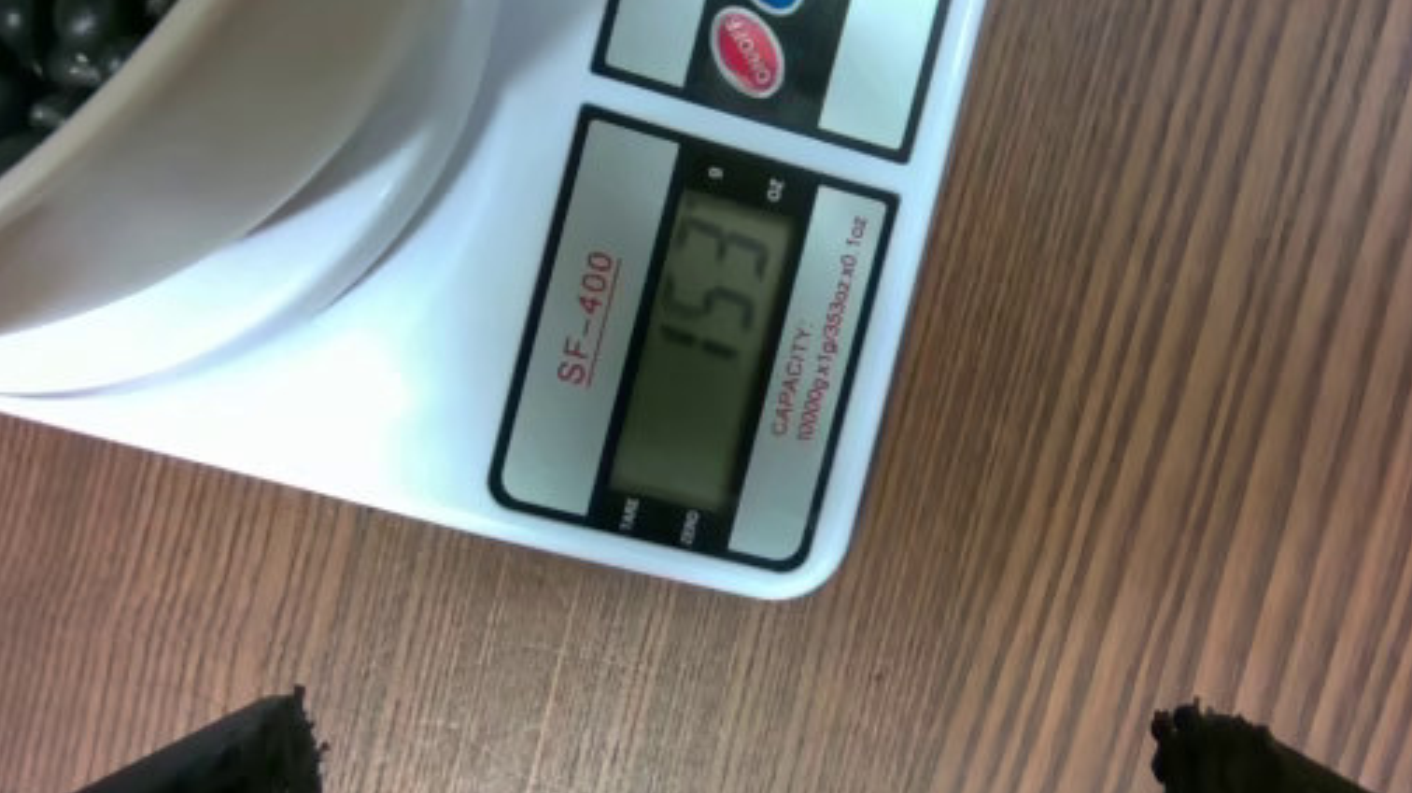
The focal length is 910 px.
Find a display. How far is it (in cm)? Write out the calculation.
Pixel: (687, 427)
Edges: (669, 500), (739, 206)
Size in the image = sqrt((739 - 669)^2 + (500 - 206)^2) = 302 px
Physical size ≈ 5.1 cm
Depth = focal length * physical size / size in the image = 910 * 5.1 / 302 = 15.4 cm
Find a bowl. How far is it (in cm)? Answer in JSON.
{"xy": [214, 124], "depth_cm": 8.0}
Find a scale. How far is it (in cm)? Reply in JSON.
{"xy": [544, 340], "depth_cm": 15.1}
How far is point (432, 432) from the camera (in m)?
0.151
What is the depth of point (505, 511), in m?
0.152
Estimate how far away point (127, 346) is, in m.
0.140
